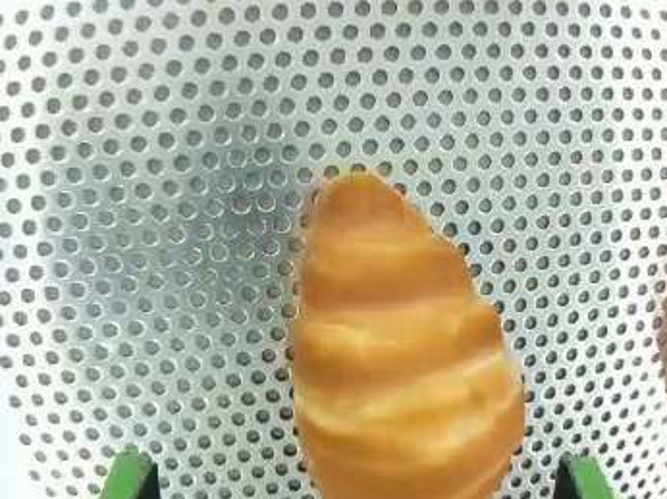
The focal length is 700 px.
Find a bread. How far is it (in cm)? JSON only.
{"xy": [407, 384], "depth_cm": 18.1}
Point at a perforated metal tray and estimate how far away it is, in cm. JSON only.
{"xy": [116, 95], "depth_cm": 18.9}
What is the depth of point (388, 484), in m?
0.187
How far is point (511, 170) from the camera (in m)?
0.217
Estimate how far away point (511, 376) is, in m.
0.197
